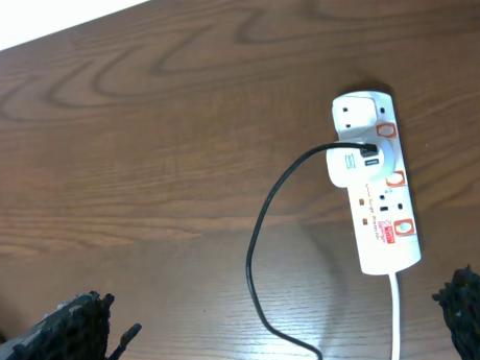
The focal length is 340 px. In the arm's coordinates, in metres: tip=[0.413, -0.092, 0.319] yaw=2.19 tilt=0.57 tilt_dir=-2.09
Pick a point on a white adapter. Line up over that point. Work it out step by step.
White adapter: at (369, 172)
Spot straight below the gripper: (336, 238)
Error right in the picture ~ 0.039 m
Error up in the picture ~ 0.072 m
Picture right, in the arm's axes = (cos(yaw), sin(yaw)) = (cos(2.19), sin(2.19)) = (-0.580, 0.814)
Picture up, in the arm's axes = (-sin(yaw), cos(yaw)) = (-0.814, -0.580)
Move = error right * picture right + error up * picture up = 0.039 * (-0.580, 0.814) + 0.072 * (-0.814, -0.580) = (-0.081, -0.010) m
Target = tip + move = (0.413, -0.092) + (-0.081, -0.010) = (0.332, -0.102) m
Length of the move = sqrt((-0.081)**2 + (-0.010)**2) = 0.082 m
Lined up before the move (within 0.02 m)? 0.082 >= 0.02, so no
